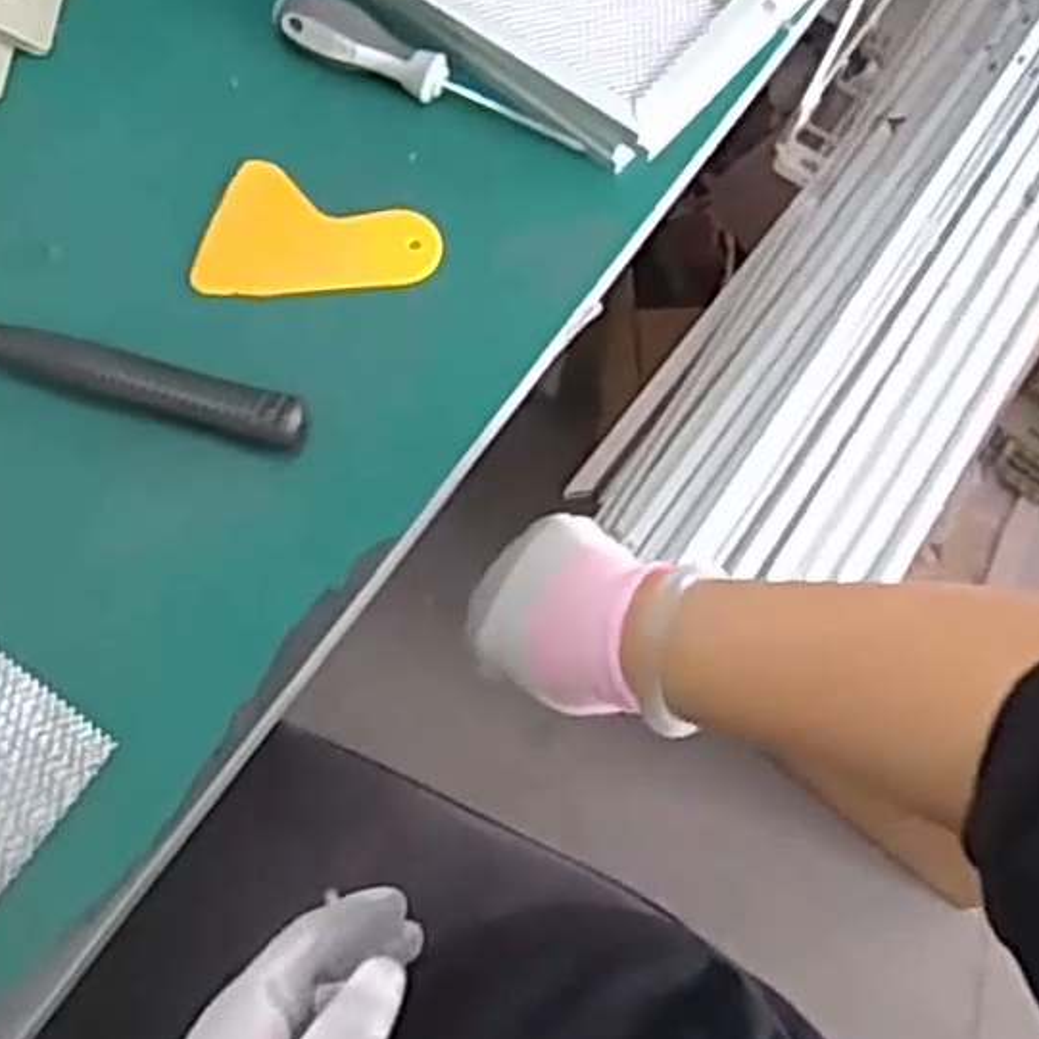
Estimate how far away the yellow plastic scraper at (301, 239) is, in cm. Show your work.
Opposite edges: (219, 198), (435, 272)
Physical size ≈ 10.2 cm
Size in pixels = √((435 − 219)² + (272 − 198)²) = 228 px
Focal length ≈ 1230 px
Depth = focal length × physical size / size in pixels = 1230 × 10.2 / 228 = 55.0 cm
